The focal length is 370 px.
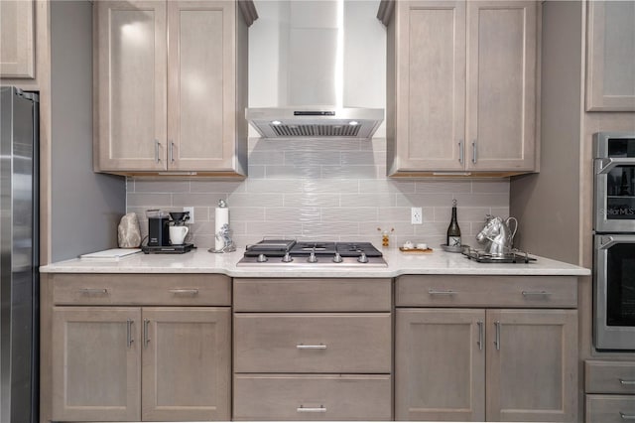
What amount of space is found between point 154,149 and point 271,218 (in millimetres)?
874

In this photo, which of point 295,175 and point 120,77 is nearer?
point 120,77

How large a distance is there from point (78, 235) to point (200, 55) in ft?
4.11

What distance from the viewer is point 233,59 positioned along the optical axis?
217cm

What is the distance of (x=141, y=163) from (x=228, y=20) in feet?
3.28

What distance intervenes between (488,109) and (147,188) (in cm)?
229

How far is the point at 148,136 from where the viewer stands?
2197mm

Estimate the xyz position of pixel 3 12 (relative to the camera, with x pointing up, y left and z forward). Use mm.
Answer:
(969, 1530, 1781)

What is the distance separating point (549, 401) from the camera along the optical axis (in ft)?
5.95

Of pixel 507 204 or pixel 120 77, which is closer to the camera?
pixel 120 77

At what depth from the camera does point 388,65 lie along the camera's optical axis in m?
2.48

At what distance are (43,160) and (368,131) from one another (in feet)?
5.91

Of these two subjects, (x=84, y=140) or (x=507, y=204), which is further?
(x=507, y=204)

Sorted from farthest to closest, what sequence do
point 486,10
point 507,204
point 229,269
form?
point 507,204, point 486,10, point 229,269

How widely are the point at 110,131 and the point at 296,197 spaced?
1.22 m

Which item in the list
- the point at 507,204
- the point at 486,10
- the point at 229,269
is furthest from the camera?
the point at 507,204

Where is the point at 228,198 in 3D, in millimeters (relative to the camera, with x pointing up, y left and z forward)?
(94, 626, 2578)

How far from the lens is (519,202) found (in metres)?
2.41

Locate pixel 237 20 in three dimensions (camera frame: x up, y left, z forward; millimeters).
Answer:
(1156, 483, 2213)

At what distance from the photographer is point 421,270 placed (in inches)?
72.0

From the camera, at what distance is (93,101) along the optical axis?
85.7 inches

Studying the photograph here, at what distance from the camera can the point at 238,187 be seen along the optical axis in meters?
2.58

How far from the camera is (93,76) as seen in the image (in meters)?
2.17
